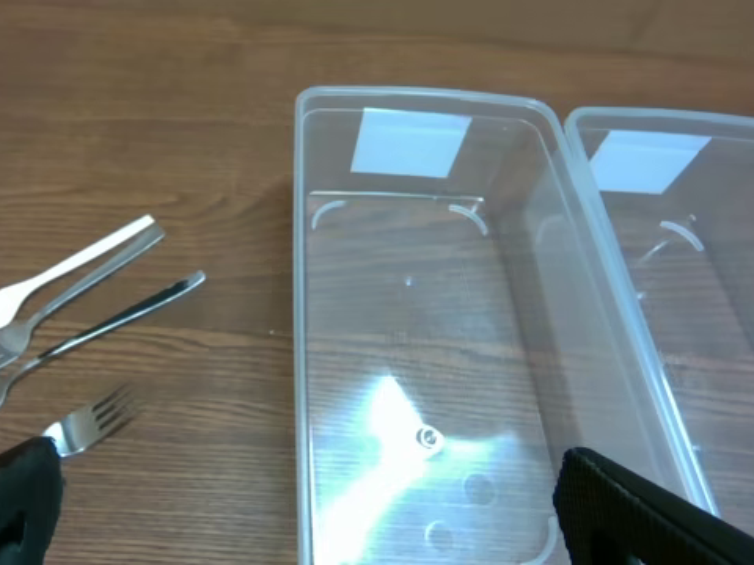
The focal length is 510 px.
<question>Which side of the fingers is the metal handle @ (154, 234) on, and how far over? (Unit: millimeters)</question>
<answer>121 millimeters left</answer>
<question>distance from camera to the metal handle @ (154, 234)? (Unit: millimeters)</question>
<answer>395 millimeters</answer>
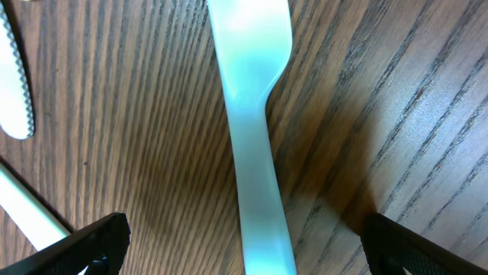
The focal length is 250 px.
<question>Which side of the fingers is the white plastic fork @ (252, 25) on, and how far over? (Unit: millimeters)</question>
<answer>3 millimeters right</answer>
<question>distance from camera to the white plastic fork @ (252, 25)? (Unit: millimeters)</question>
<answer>73 millimeters</answer>
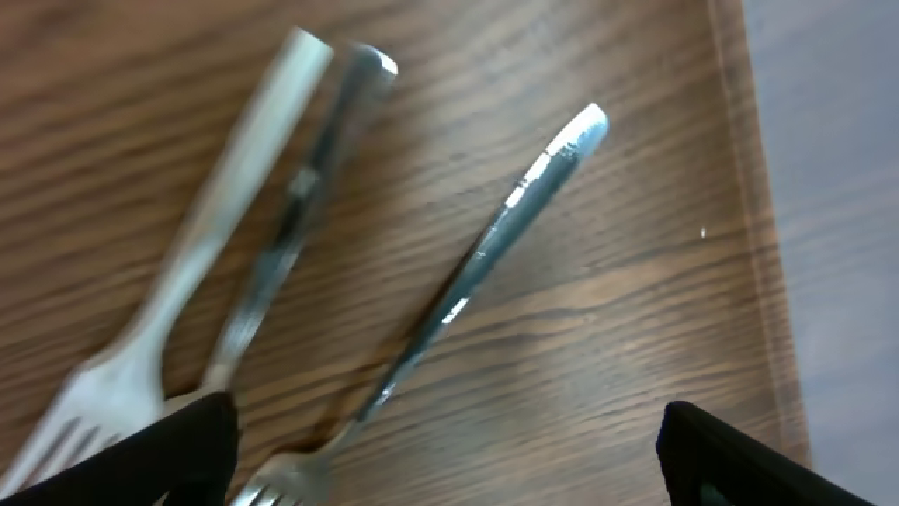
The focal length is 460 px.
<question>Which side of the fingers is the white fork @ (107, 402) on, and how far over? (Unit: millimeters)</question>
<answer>111 millimeters left</answer>
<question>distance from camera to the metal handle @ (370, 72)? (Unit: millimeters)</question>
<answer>133 millimeters</answer>
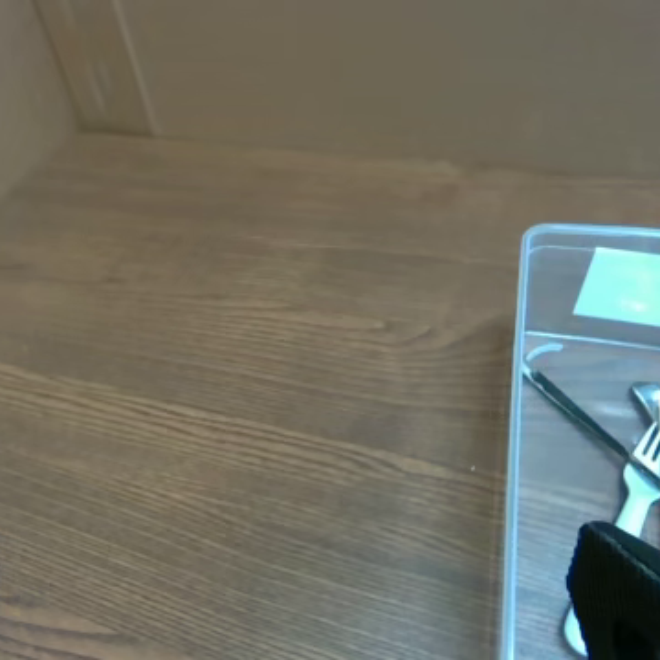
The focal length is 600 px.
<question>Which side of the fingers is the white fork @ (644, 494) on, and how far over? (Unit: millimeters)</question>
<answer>223 millimeters right</answer>
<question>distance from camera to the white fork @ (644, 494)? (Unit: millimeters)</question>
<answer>367 millimeters</answer>
